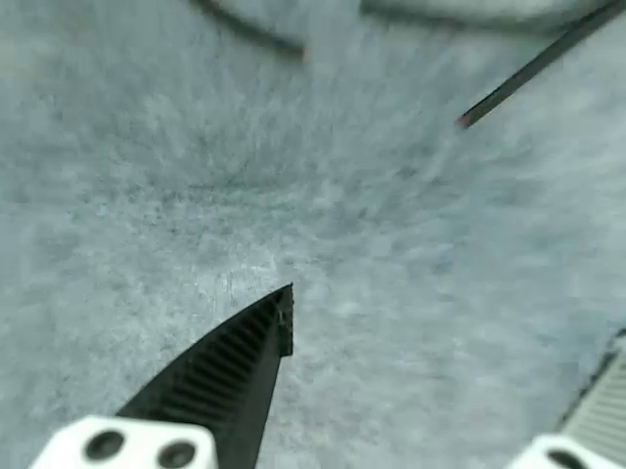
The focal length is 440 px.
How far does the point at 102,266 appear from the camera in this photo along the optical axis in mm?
170

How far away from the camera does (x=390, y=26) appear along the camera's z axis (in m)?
0.137

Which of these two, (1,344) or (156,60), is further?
(1,344)

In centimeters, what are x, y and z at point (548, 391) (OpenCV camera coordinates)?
(8.2, 5.5, 15.5)

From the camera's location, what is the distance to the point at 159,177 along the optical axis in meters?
0.159

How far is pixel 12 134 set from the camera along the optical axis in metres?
0.163

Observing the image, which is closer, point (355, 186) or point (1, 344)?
point (355, 186)

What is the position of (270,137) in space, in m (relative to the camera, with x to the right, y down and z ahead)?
(-0.014, -0.033, 0.150)

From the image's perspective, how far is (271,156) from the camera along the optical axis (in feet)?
0.496

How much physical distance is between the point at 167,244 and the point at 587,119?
0.478ft

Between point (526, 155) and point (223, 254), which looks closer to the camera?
point (526, 155)

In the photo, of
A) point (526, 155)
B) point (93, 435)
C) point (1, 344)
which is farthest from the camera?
point (1, 344)

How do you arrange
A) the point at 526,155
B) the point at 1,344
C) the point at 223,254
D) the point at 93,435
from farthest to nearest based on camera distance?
the point at 1,344
the point at 223,254
the point at 526,155
the point at 93,435

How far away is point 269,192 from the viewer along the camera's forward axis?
0.154 m

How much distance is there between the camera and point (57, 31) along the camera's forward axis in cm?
15.3

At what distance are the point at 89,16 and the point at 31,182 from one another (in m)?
0.064

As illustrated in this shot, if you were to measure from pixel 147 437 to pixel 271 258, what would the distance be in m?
0.091

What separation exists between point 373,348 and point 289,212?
0.058 m

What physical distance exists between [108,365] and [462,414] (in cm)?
13.8

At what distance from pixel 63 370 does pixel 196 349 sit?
0.115 m

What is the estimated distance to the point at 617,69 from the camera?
0.131 metres

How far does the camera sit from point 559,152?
0.138 metres

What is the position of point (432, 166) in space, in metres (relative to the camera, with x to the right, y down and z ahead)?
(0.039, -0.022, 0.144)
